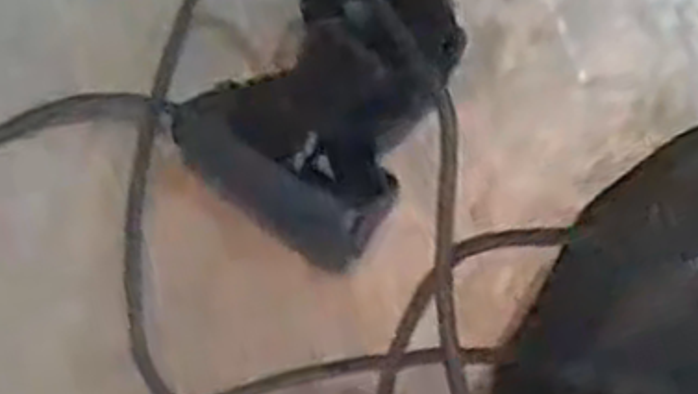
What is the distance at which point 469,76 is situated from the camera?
0.476 meters

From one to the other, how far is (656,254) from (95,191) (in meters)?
0.185

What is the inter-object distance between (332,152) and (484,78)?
6.8 cm

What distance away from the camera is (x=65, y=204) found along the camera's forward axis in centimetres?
47.1

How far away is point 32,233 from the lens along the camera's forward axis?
470mm

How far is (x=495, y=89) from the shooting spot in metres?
0.477

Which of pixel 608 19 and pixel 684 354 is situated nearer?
pixel 684 354

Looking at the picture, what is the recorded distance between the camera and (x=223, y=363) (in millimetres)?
459

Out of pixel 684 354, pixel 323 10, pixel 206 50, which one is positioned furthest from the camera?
pixel 206 50

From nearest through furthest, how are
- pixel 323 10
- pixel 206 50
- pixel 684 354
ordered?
pixel 684 354
pixel 323 10
pixel 206 50

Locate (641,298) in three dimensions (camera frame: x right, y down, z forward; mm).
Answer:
(86, 30, 408)

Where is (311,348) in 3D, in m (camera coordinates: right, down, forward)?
(-0.012, 0.050, 0.461)

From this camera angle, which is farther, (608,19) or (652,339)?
(608,19)

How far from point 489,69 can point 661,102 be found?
0.060m

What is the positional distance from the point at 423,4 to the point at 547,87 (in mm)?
55

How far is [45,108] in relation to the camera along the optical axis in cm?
48.0

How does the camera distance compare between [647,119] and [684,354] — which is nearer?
[684,354]

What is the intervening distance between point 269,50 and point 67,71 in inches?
2.67

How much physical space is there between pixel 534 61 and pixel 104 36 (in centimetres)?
14.6

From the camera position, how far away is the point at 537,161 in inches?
18.57

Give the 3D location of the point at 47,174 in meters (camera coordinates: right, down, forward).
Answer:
(-0.099, -0.007, 0.474)

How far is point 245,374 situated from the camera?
1.506ft

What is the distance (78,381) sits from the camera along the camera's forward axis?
1.521ft
